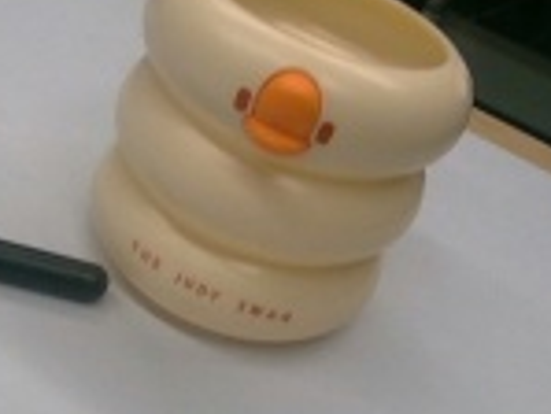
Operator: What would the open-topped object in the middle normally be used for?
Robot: It would normally be used for holding things, such as a drink or small items like pens.
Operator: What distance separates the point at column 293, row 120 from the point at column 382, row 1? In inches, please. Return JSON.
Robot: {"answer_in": 3.4}
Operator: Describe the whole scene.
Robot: A rounded, three-tiered container with a small bird-like face and lettering near its base stands on a pale surface. The rounded end of a dark stick-like object comes in from the left. A dark area and a strip of a tan edge show at the upper right.
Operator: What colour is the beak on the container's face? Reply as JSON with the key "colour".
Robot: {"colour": "orange"}
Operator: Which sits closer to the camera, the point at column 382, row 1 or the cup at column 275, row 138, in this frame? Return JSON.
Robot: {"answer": "cup at column 275, row 138"}
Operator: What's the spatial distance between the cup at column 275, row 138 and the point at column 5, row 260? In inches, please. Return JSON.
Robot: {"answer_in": 3.6}
